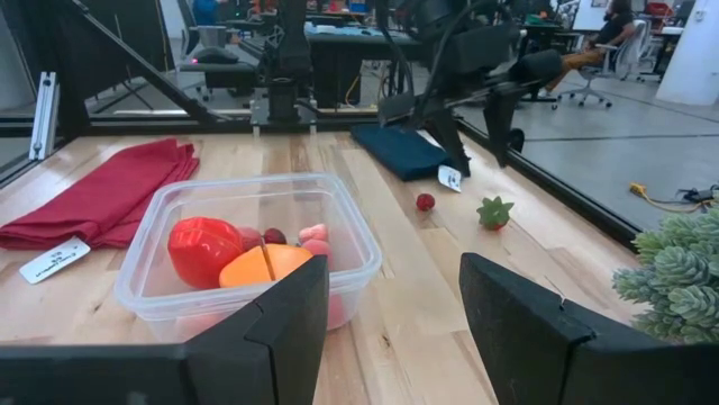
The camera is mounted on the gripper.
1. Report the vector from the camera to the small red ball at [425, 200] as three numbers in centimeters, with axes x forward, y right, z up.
(45.5, 8.0, 0.4)
